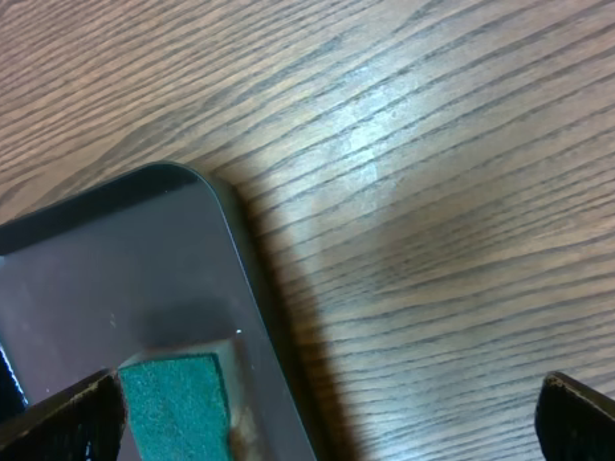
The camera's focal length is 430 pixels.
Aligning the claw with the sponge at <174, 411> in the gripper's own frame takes 7.6 cm left and 9.3 cm down.
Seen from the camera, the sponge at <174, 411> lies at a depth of 20.8 cm.
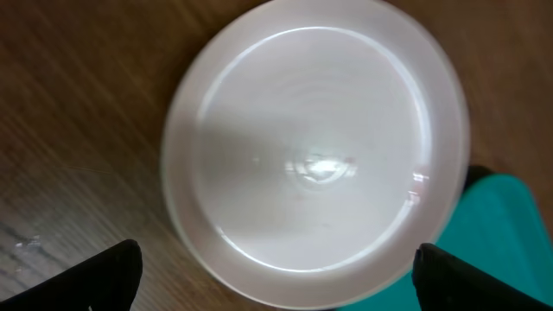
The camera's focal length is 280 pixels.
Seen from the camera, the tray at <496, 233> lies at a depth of 25.4 cm.
